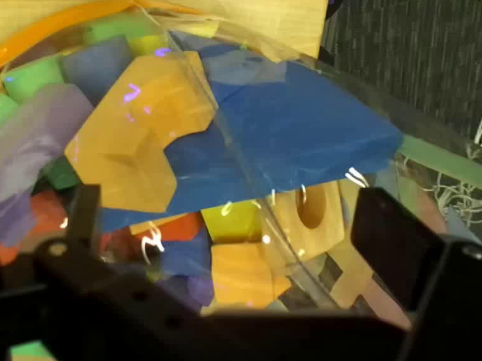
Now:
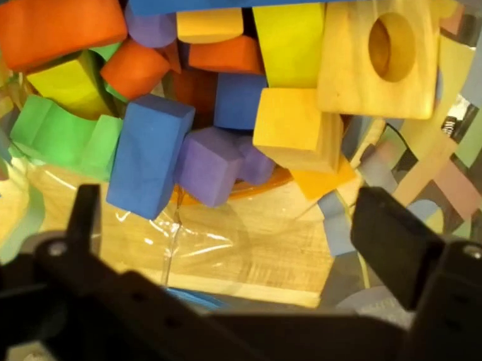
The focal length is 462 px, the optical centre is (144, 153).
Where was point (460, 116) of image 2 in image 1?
hidden
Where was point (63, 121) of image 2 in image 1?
hidden
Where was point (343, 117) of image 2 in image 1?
hidden
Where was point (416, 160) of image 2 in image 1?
[341, 271]
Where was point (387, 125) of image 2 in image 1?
hidden
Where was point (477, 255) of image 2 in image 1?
on the gripper
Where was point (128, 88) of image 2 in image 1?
hidden
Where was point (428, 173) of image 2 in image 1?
[355, 285]
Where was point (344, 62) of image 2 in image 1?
[284, 233]
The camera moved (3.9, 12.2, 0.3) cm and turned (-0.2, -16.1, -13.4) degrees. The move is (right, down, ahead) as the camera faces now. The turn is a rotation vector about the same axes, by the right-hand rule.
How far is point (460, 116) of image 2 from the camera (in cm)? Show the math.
Match in image 1: hidden, so can't triangulate
Estimated depth ~ 25.3 cm
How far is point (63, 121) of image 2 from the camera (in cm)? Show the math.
Match in image 1: hidden, so can't triangulate
Estimated depth ~ 33.2 cm
